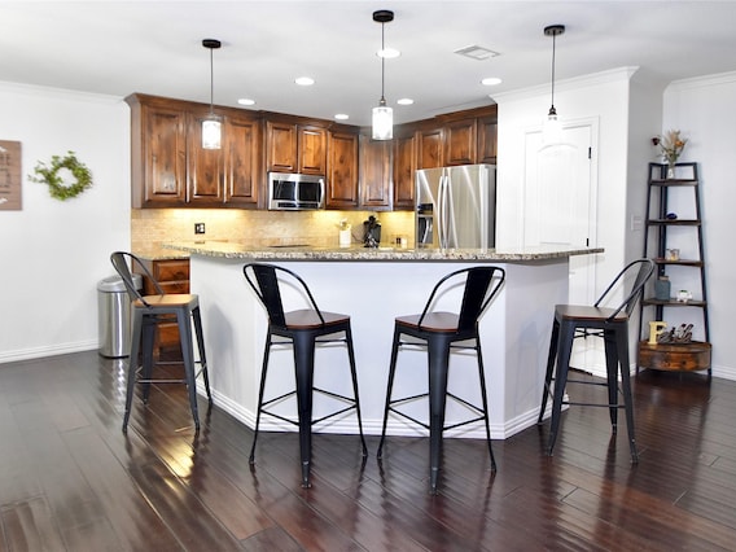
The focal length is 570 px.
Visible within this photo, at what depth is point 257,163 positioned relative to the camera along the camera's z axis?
578cm

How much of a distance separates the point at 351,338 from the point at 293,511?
892 millimetres

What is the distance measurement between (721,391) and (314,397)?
9.67 ft

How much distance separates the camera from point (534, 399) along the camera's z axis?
3312mm

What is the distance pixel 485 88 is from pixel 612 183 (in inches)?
51.6

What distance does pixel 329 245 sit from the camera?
693cm

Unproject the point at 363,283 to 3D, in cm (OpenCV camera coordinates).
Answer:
(-2, 4, 308)

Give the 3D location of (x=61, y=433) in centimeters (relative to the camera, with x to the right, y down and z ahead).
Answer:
(-169, 87, 317)

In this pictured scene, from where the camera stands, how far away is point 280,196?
5882 millimetres

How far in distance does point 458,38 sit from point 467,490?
8.39 feet

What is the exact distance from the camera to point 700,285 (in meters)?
4.51

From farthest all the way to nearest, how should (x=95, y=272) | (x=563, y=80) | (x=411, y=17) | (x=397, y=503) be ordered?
(x=95, y=272)
(x=563, y=80)
(x=411, y=17)
(x=397, y=503)

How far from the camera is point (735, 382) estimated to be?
425 centimetres

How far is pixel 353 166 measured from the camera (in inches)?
256

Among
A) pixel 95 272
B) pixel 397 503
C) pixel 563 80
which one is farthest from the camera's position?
pixel 95 272

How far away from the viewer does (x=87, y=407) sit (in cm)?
360

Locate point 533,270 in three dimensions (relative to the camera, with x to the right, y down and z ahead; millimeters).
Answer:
(925, -33, 3157)

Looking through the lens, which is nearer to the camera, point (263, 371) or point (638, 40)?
point (263, 371)

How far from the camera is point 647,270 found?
9.45 ft

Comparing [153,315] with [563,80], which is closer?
[153,315]

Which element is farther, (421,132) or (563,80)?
(421,132)

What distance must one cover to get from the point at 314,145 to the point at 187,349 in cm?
350

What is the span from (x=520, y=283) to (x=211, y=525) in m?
1.91
